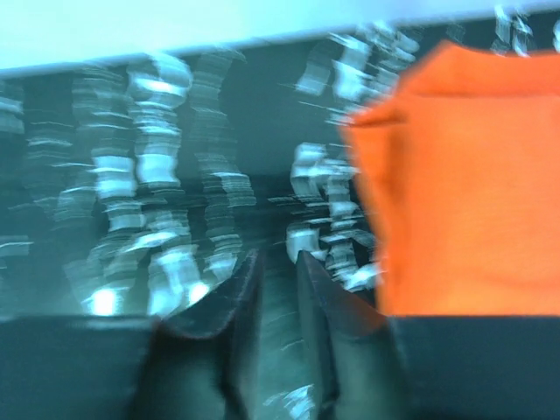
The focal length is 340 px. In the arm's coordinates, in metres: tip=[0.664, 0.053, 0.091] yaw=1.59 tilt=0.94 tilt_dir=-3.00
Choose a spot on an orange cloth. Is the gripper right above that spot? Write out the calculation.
Orange cloth: pixel (458, 155)
Spot straight below the gripper: (300, 249)
Gap right in the picture: about 0.086 m
Gap up in the picture: about 0.049 m
Picture right, in the arm's axes = (cos(yaw), sin(yaw)) = (cos(1.59), sin(1.59)) = (-0.019, 1.000)
Picture up, in the arm's axes = (-sin(yaw), cos(yaw)) = (-1.000, -0.019)
Move = gap right * picture right + gap up * picture up = 0.086 * (-0.019, 1.000) + 0.049 * (-1.000, -0.019) = (-0.051, 0.085) m
New position = tip + move = (0.664, 0.053) + (-0.051, 0.085) = (0.613, 0.138) m
Length of the move = sqrt((-0.051)^2 + 0.085^2) = 0.099 m
Lined up (within 0.02 m)? 0.099 >= 0.02, so no
